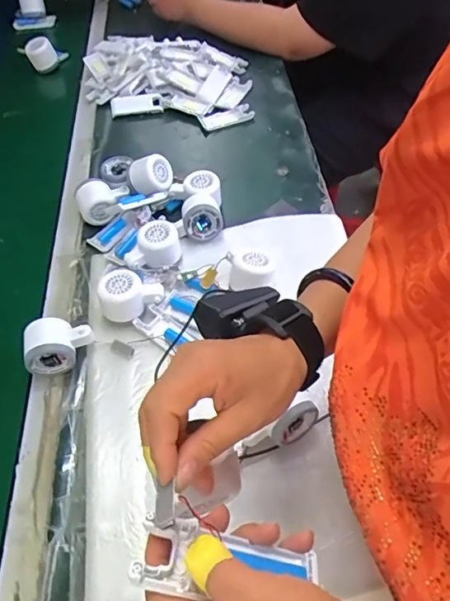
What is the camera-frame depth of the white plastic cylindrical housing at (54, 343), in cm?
60.6
